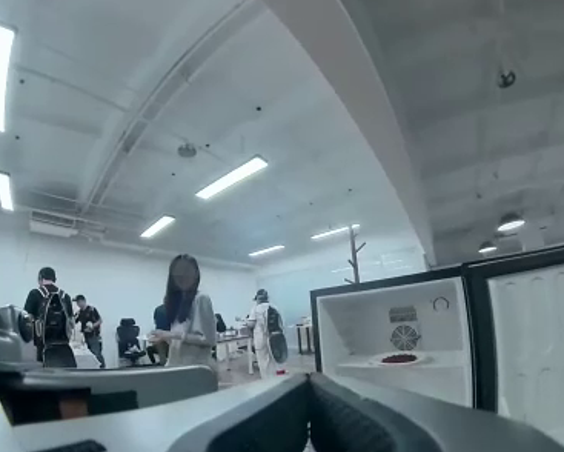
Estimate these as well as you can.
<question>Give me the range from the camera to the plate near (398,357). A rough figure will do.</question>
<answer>0.5 m</answer>
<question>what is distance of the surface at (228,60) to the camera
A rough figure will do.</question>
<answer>2.2 m</answer>
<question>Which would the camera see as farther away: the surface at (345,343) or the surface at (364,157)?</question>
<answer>The surface at (364,157)</answer>
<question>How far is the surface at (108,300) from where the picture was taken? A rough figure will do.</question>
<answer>4.3 m</answer>
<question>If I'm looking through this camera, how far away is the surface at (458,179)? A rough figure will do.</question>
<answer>3.8 m</answer>
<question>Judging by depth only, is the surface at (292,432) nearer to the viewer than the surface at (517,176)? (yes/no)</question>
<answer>Yes</answer>
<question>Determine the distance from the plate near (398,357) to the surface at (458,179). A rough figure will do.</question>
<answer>4.7 m</answer>
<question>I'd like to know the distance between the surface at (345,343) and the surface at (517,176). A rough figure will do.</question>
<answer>5.2 m</answer>
